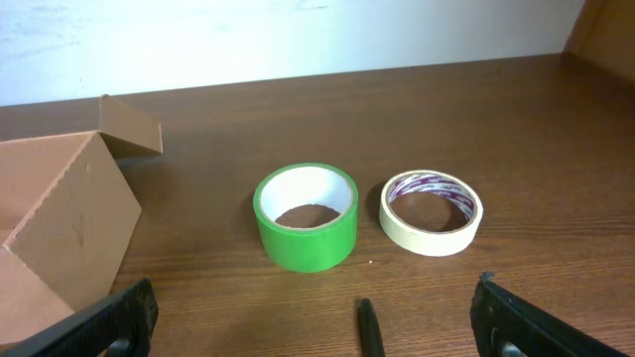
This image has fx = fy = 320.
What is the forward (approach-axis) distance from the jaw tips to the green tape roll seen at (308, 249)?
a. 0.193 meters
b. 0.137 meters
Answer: b
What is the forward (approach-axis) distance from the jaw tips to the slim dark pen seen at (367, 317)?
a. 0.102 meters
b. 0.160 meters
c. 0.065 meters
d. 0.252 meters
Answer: a
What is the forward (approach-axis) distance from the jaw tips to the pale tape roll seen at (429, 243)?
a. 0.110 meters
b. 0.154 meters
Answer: b
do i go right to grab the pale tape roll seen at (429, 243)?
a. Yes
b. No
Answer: a
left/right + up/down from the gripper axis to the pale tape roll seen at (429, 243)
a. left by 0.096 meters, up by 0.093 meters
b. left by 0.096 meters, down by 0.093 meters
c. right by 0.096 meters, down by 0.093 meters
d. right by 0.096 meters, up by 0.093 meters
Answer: c
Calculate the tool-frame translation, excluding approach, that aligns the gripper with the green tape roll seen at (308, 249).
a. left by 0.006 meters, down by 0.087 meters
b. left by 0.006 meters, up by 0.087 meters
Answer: a
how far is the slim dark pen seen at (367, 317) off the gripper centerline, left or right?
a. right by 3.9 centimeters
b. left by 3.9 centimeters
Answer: a
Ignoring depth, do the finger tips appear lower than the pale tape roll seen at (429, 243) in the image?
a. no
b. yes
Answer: b
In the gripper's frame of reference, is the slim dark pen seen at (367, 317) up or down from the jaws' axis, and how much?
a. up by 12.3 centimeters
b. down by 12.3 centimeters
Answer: b
